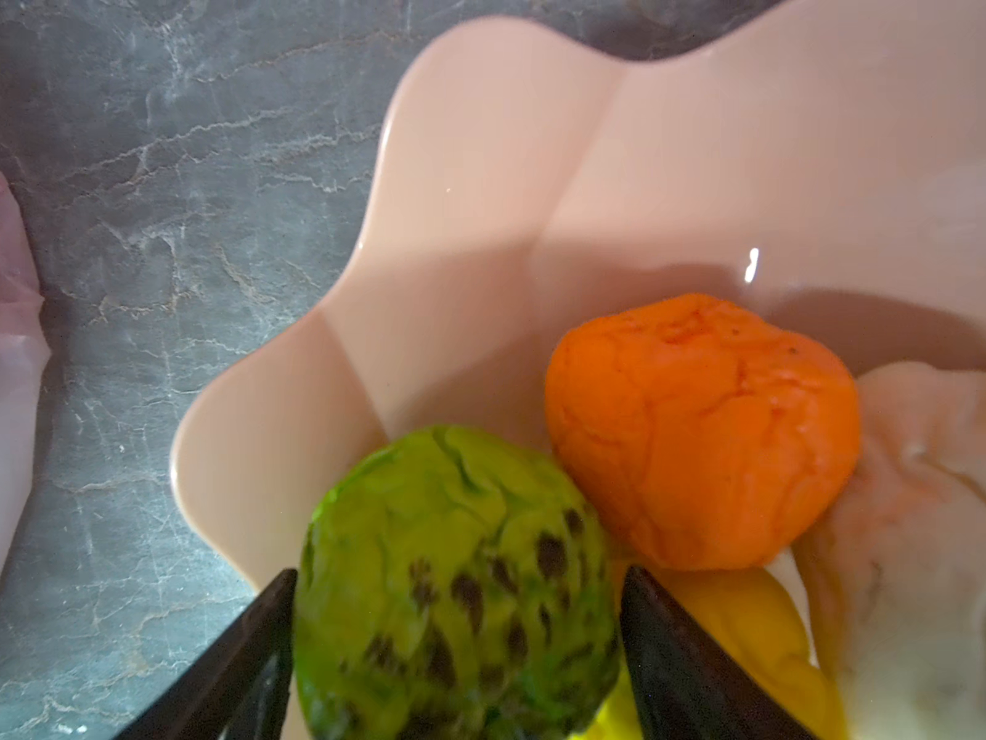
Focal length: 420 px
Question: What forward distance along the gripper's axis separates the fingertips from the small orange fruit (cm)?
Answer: It's 1.0 cm.

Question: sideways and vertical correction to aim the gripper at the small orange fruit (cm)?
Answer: 5.3 cm to the right and 3.6 cm up.

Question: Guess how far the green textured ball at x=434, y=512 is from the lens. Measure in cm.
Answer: The camera is 7.9 cm from the green textured ball.

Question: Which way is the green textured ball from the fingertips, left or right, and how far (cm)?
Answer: It comes to 0.3 cm to the left.

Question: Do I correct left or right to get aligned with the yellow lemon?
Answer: Confirmed: right.

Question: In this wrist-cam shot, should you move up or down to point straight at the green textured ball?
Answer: I'd say up.

